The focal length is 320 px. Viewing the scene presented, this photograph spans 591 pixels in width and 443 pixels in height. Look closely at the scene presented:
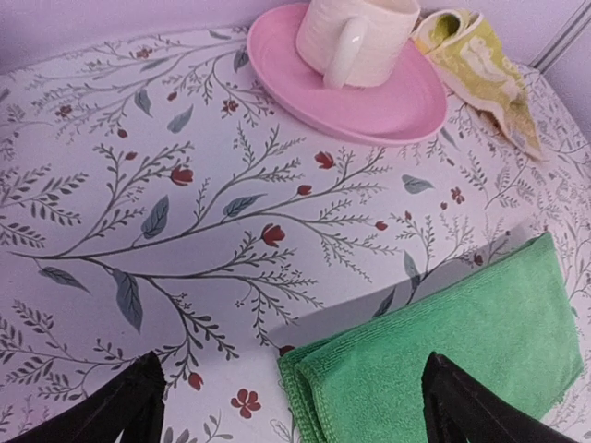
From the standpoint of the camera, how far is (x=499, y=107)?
303 mm

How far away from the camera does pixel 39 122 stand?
0.194 metres

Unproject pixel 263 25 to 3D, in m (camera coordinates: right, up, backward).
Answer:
(-0.027, 0.181, -0.260)

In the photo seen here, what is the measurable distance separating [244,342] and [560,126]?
1.947ft

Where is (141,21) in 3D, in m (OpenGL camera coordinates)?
(-0.153, 0.199, -0.253)

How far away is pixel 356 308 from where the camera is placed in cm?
19.4

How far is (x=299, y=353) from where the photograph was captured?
6.55 inches

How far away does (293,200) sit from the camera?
21.6cm

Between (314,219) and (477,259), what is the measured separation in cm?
14.7

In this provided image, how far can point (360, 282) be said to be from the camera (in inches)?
7.94

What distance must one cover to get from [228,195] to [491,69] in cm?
42.1

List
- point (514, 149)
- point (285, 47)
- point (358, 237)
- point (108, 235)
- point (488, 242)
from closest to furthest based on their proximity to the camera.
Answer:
1. point (108, 235)
2. point (358, 237)
3. point (488, 242)
4. point (285, 47)
5. point (514, 149)

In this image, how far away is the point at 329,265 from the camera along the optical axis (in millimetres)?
202

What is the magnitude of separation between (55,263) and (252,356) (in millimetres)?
137

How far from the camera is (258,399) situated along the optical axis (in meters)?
0.158

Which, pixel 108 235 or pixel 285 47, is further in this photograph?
pixel 285 47

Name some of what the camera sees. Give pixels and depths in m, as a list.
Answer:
- pink saucer [369,101]: 0.270 m
- crumpled pale yellow printed towel [476,55]: 0.363 m

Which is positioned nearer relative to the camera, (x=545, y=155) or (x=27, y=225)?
(x=27, y=225)
